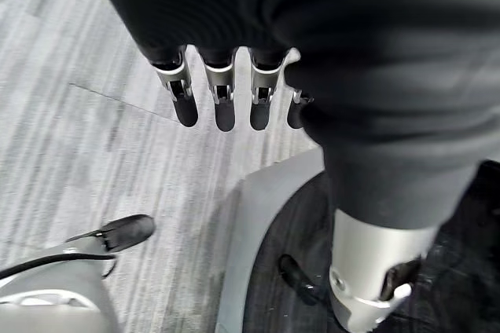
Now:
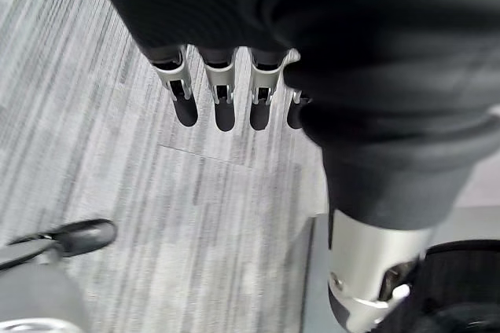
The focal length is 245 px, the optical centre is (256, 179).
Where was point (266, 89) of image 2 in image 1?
on the gripper
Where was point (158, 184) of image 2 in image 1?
[64, 123]
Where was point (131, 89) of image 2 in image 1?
[44, 23]
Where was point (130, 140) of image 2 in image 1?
[35, 74]
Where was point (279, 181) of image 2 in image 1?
[207, 138]
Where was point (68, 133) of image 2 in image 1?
out of view
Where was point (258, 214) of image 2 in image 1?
[180, 167]
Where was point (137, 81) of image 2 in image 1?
[53, 16]
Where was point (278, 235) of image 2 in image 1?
[201, 191]
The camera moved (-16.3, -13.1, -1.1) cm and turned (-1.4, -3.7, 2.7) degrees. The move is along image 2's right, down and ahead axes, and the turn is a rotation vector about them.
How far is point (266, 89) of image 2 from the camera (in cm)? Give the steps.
In image 1: it moves with the camera, so can't triangulate
Estimated depth ≈ 15.4 cm
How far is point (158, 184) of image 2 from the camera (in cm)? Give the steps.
In image 1: (64, 123)
Lens distortion: small
With the camera's turn undone = (64, 123) rotated by (1.4, 3.7, -2.7) degrees = (85, 128)
Disparity in x = 85 - 158 = -73 px
Pixels from centre = 85 - 256 = -171 px
Depth = (focal length · move right - pixels from centre · move ahead) / disparity = (245 · (-16.3) - (-171) · (-1.1)) / (-73) = (-3993.5 - 188.1) / (-73) = -4181.6 / (-73) = 57.3 cm
